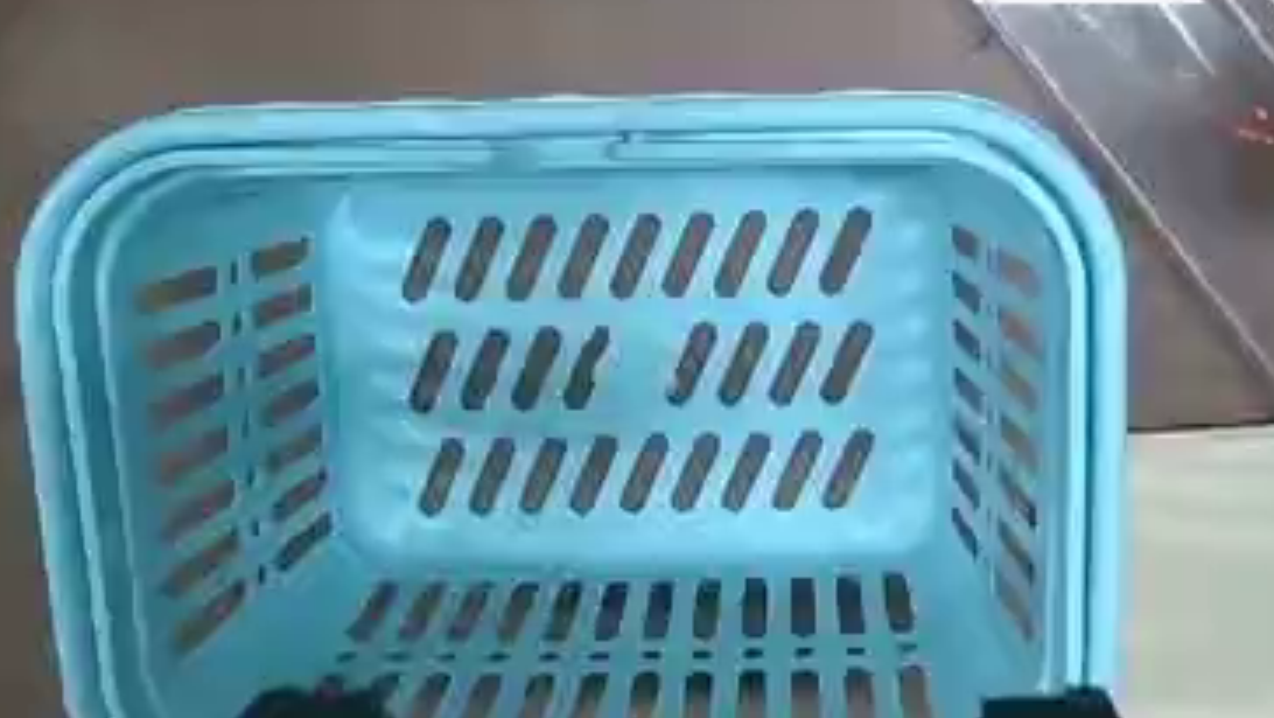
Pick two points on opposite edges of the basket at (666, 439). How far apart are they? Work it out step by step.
Real size ≈ 31.9 cm
Edges: (38, 487), (1116, 474)
Size in pixels = √((1116 - 38)² + (487 - 474)²) = 1078 px
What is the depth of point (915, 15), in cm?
55.1
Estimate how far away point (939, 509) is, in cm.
56.9
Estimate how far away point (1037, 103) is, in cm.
55.7
